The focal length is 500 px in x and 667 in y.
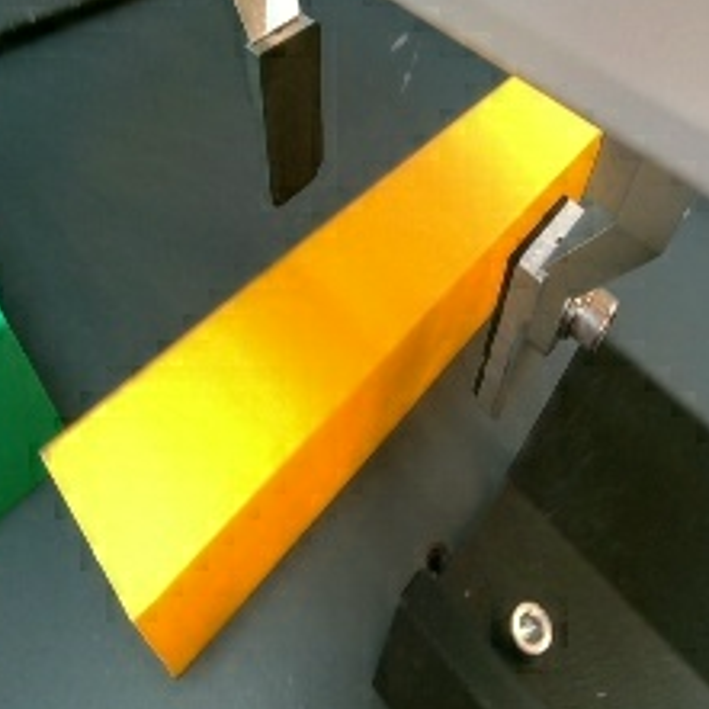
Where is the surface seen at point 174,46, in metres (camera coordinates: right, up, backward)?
(-0.092, 0.119, -0.259)

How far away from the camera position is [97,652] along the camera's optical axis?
121 millimetres

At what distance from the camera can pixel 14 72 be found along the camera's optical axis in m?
0.238

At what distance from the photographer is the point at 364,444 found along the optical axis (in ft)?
0.470

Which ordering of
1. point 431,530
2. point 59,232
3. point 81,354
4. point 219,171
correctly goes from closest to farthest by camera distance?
1. point 431,530
2. point 81,354
3. point 59,232
4. point 219,171

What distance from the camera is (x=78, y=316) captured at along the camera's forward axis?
17.1 cm

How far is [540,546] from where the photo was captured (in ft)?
0.446

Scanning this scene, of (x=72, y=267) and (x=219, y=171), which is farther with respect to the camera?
(x=219, y=171)

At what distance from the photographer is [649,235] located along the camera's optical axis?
0.276ft

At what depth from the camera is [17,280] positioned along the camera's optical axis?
17.7cm

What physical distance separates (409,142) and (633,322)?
0.112 meters

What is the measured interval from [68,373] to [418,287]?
11.3cm

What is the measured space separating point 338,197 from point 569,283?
0.129 m

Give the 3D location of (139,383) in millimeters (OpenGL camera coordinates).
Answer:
(-50, -5, -116)

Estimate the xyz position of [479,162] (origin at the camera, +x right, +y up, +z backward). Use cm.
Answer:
(4.1, 4.8, -16.7)

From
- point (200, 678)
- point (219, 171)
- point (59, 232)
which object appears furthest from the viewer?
point (219, 171)

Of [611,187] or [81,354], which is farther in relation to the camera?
[81,354]

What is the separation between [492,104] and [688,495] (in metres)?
0.117

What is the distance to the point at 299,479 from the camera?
0.119 metres

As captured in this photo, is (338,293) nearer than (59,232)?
Yes

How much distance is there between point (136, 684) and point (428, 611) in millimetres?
78

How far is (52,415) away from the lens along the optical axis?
0.440 feet

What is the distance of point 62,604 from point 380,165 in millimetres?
171
